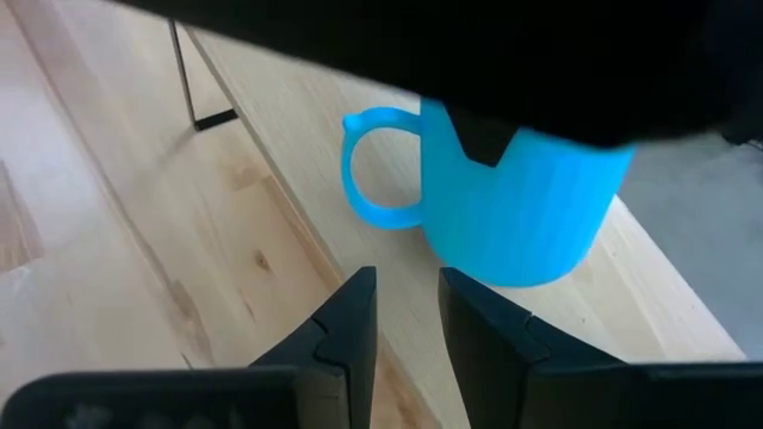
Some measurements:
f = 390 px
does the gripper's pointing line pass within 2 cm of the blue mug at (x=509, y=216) No.
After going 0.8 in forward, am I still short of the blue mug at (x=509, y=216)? Yes.
